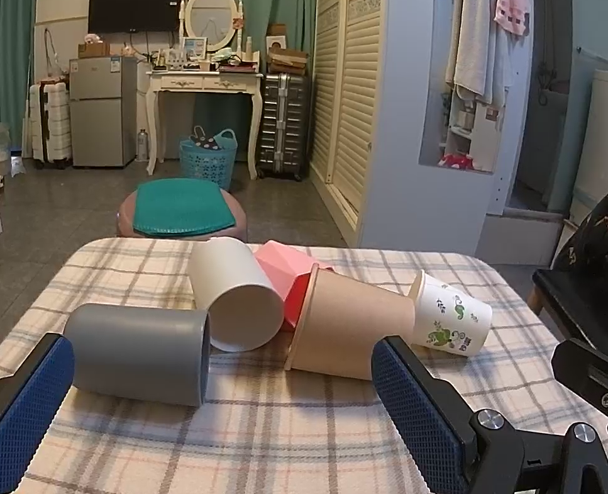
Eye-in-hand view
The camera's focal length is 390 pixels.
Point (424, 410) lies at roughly 8.4 centimeters from the camera.
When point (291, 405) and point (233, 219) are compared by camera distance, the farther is point (233, 219).
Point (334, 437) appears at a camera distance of 25.8 centimeters.
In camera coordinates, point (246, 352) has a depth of 32.8 centimeters.
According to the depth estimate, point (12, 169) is 225.9 centimeters from the camera.
